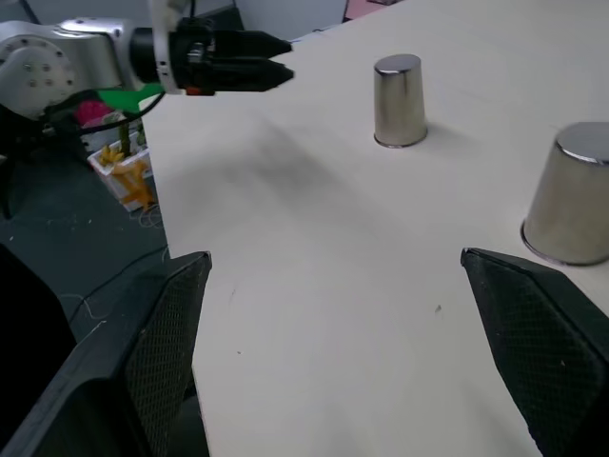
Prompt: What's nearer the camera in this picture, the surface at (552, 350) or the surface at (131, 79)?
Response: The surface at (552, 350).

Prompt: Given the surface at (24, 75) and the surface at (599, 336), return the one farther from the camera.
Response: The surface at (24, 75).

Prompt: how much behind the surface at (237, 75) is the surface at (356, 142)
Response: 11.4 cm.

Prompt: Please determine how far apart the surface at (319, 210) and the surface at (24, 75) are.
Response: 26.4 cm.

Prompt: How far is it from the surface at (131, 79) over to the surface at (599, 336)?
Response: 36.4 cm.

Prompt: Can you measure the surface at (552, 350) to the surface at (356, 142)?
Response: 36.9 cm.

Prompt: How much distance separates the camera from the surface at (319, 210)?
Response: 34.1 cm.

